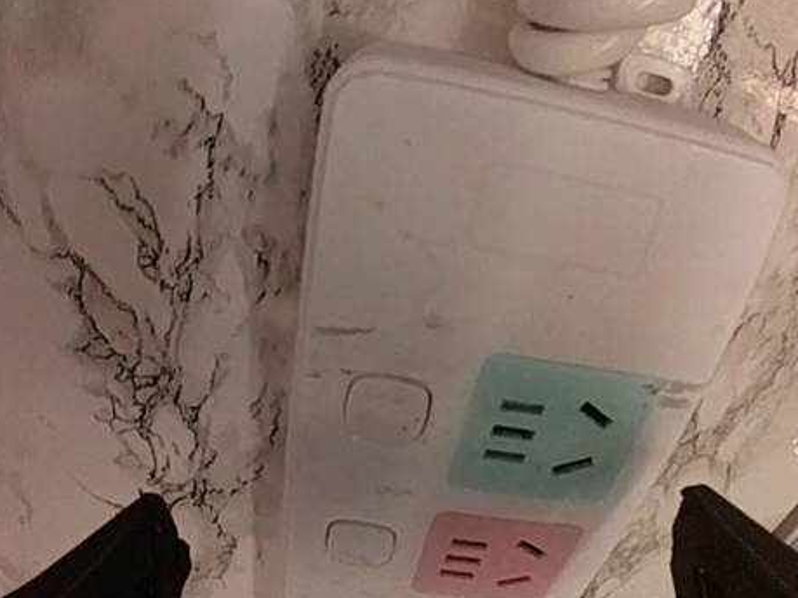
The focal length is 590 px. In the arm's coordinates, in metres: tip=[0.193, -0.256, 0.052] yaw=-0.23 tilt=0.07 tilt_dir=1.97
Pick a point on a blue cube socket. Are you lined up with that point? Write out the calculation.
Blue cube socket: pixel (553, 428)
Spot straight below the gripper: (428, 469)
Error right in the picture ≈ 0.024 m
Error up in the picture ≈ 0.011 m
Picture right, in the arm's axes = (cos(yaw), sin(yaw)) = (cos(-0.23), sin(-0.23)) = (0.974, -0.228)
Picture up, in the arm's axes = (-sin(yaw), cos(yaw)) = (0.228, 0.974)
Move = error right * picture right + error up * picture up = 0.024 * (0.974, -0.228) + 0.011 * (0.228, 0.974) = (0.026, 0.005) m
Goal = tip + move = (0.193, -0.256) + (0.026, 0.005) = (0.219, -0.251) m
Distance to move = sqrt(0.026^2 + 0.005^2) = 0.026 m
Lined up (within 0.02 m)? 0.026 >= 0.02, so no
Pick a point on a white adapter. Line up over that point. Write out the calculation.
White adapter: pixel (534, 259)
Spot straight below the gripper: (428, 469)
Error right in the picture ≈ 0.017 m
Error up in the picture ≈ 0.045 m
Picture right, in the arm's axes = (cos(yaw), sin(yaw)) = (cos(-0.23), sin(-0.23)) = (0.974, -0.228)
Picture up, in the arm's axes = (-sin(yaw), cos(yaw)) = (0.228, 0.974)
Move = error right * picture right + error up * picture up = 0.017 * (0.974, -0.228) + 0.045 * (0.228, 0.974) = (0.027, 0.040) m
Goal = tip + move = (0.193, -0.256) + (0.027, 0.040) = (0.220, -0.216) m
Distance to move = sqrt(0.027^2 + 0.040^2) = 0.048 m
Already lined up (within 0.02 m)? 0.048 >= 0.02, so no
